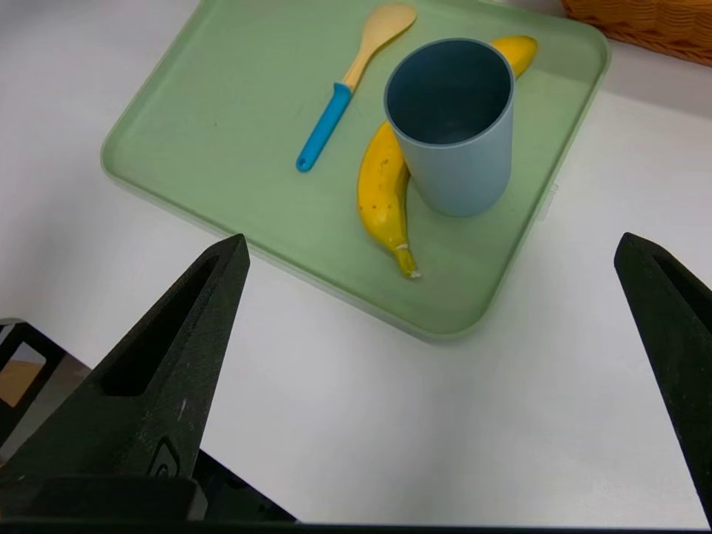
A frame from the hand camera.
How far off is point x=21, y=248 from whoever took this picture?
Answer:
46.0 cm or so.
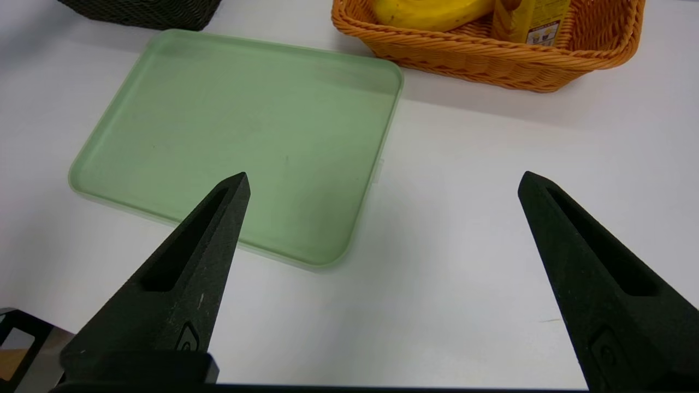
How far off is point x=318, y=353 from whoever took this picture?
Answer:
33.6 cm or so.
